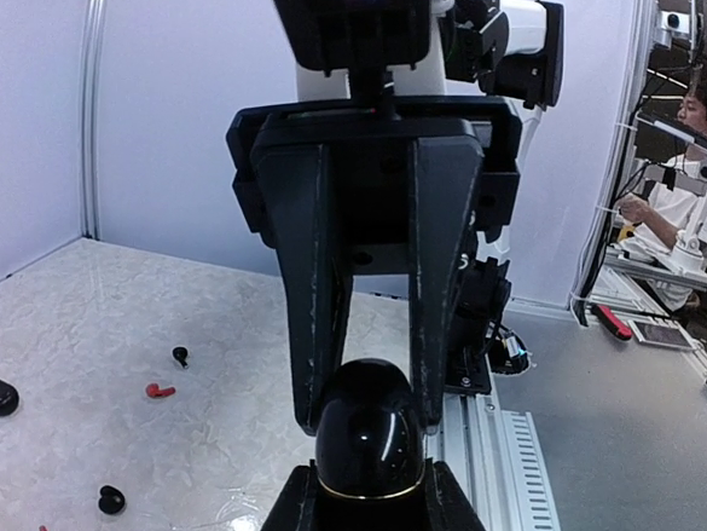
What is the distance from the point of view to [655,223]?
1160 mm

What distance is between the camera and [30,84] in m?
0.566

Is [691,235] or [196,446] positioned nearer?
[196,446]

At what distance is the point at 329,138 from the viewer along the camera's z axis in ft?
0.401

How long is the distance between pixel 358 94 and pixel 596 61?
2.228 ft

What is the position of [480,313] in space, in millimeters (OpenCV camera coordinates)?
(159, 60, 517)

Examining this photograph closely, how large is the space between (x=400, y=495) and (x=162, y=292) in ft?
2.075

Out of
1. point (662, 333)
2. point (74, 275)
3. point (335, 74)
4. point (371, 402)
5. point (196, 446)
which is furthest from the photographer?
point (662, 333)

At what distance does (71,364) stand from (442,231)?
497 mm

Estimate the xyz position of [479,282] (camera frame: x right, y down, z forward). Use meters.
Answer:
(0.152, 0.020, 0.502)

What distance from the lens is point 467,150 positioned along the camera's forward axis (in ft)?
0.374

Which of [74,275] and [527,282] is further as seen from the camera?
[527,282]

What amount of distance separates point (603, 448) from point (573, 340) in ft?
0.848

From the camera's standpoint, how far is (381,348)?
1.856 ft

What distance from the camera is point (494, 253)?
48.9 centimetres

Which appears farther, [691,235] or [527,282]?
[691,235]

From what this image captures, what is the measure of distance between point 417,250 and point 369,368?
3.3cm

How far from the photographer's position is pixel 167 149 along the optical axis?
2.477 ft

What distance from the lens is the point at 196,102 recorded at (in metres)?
0.713

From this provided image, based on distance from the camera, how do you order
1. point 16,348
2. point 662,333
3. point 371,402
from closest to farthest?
1. point 371,402
2. point 16,348
3. point 662,333

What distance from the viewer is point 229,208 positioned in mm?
780

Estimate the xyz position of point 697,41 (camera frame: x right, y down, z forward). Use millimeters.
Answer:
(563, -372, 470)

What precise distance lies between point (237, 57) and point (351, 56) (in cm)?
69.0
